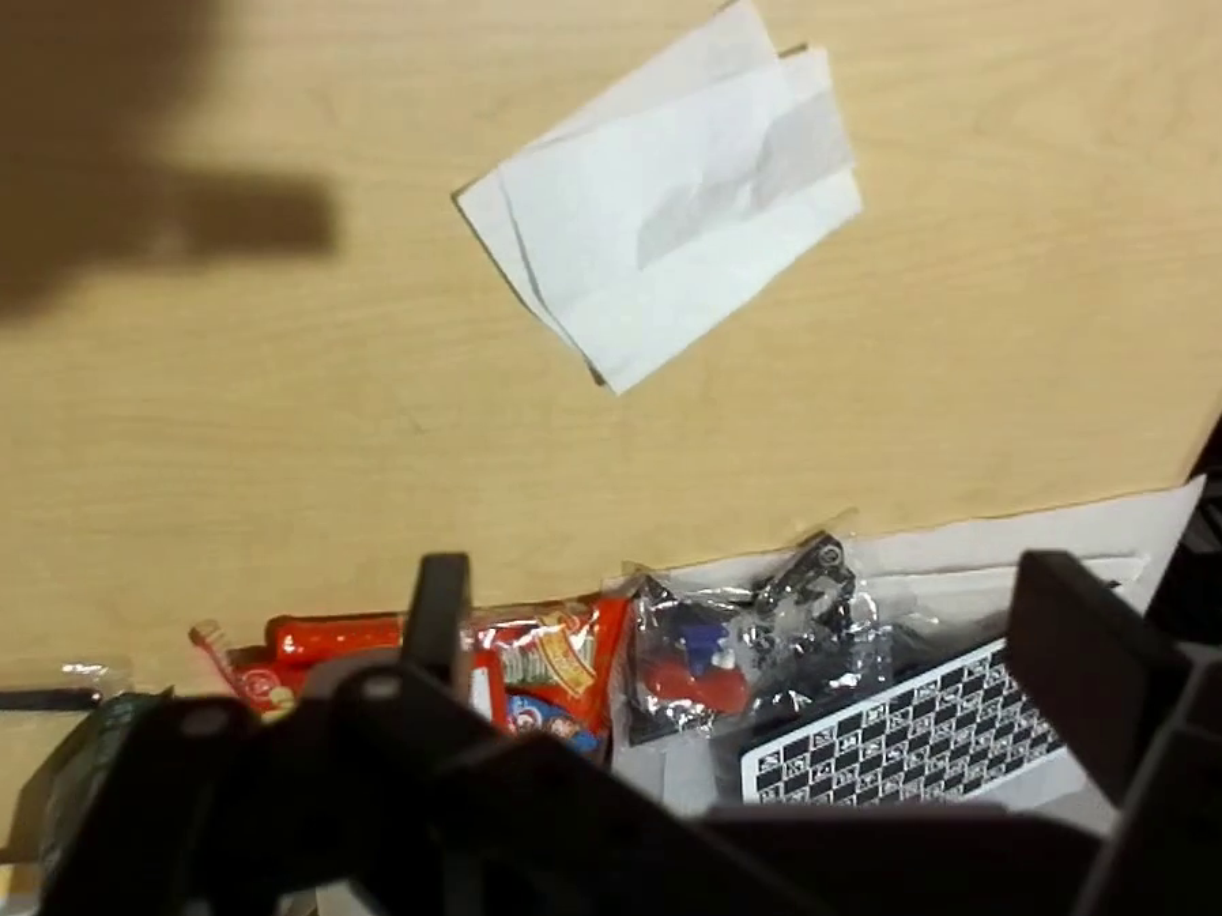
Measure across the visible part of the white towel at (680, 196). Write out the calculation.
True size ≈ 16.6 cm
Endpoints: (525, 304), (831, 91)
Size in the image = √((831 - 525)² + (304 - 91)²) = 373 px
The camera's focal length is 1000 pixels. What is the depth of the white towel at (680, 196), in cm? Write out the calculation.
Depth = focal length · true size / size in the image = 1000 · 16.6 / 373 = 44.5 cm
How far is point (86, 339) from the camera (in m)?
0.427
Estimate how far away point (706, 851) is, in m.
0.079
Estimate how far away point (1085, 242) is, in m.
0.531
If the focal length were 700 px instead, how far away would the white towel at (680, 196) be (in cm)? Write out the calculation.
Depth = focal length · true size / size in the image = 700 · 16.6 / 373 = 31.2 cm
